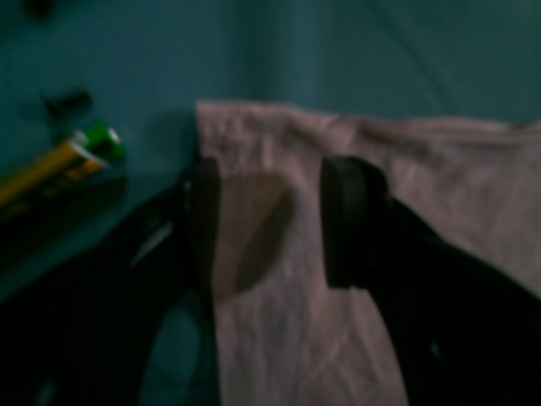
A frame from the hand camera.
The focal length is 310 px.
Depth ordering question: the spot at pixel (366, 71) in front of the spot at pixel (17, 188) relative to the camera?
no
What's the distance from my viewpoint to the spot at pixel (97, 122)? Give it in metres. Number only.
0.118
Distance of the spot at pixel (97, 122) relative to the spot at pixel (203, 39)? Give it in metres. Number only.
0.052
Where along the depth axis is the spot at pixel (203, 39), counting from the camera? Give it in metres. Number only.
0.122
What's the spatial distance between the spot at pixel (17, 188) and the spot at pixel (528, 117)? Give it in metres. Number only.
0.211
